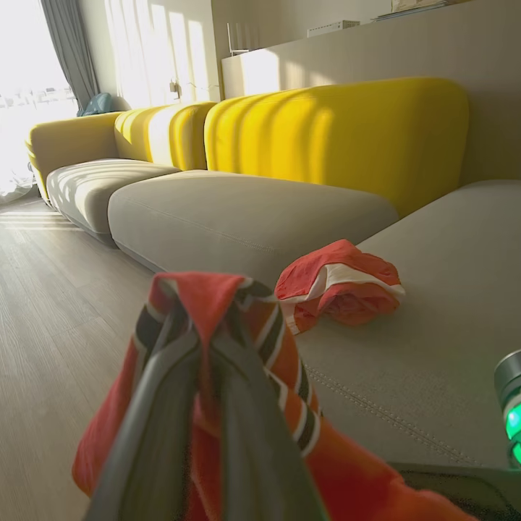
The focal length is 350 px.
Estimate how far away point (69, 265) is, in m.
1.825
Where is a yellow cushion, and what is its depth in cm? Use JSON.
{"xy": [369, 136], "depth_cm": 116.1}
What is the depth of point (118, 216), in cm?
162.0
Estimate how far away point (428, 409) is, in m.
0.392
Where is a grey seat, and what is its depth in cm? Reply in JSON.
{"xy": [82, 183], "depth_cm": 203.0}
